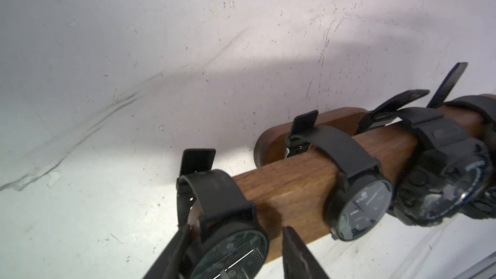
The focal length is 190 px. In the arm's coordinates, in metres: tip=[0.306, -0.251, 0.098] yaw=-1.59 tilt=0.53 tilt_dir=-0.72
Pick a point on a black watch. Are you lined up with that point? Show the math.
Black watch: pixel (446, 173)
Going straight down, the gripper lands at: (207, 184)
Offset right in the picture ≈ 0.119 m
Offset up in the picture ≈ 0.025 m
Picture right, in the arm's axes = (cos(yaw), sin(yaw)) = (cos(-1.59), sin(-1.59)) = (-0.019, -1.000)
Picture up, in the arm's axes = (-sin(yaw), cos(yaw)) = (1.000, -0.019)
Move = offset right × picture right + offset up × picture up = 0.119 × (-0.019, -1.000) + 0.025 × (1.000, -0.019) = (0.023, -0.119) m
Target = tip + move = (0.306, -0.251) + (0.023, -0.119) = (0.329, -0.370) m
Distance to move = √(0.023² + (-0.119)²) = 0.121 m
Lined up (within 0.02 m)? 0.121 ≥ 0.02, so no
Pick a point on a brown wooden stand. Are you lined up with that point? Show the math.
Brown wooden stand: pixel (287, 188)
Going straight down, the gripper lands at: (207, 184)
Offset right in the picture ≈ 0.020 m
Offset up in the picture ≈ 0.025 m (measured in the arm's xy plane; from this camera angle, the point appears below the landing spot)
Picture right, in the arm's axes = (cos(yaw), sin(yaw)) = (cos(-1.59), sin(-1.59)) = (-0.019, -1.000)
Picture up, in the arm's axes = (-sin(yaw), cos(yaw)) = (1.000, -0.019)
Move = offset right × picture right + offset up × picture up = 0.020 × (-0.019, -1.000) + 0.025 × (1.000, -0.019) = (0.025, -0.020) m
Target = tip + move = (0.306, -0.251) + (0.025, -0.020) = (0.331, -0.271) m
Distance to move = √(0.025² + (-0.020)²) = 0.032 m
Lined up (within 0.02 m)? 0.032 ≥ 0.02, so no
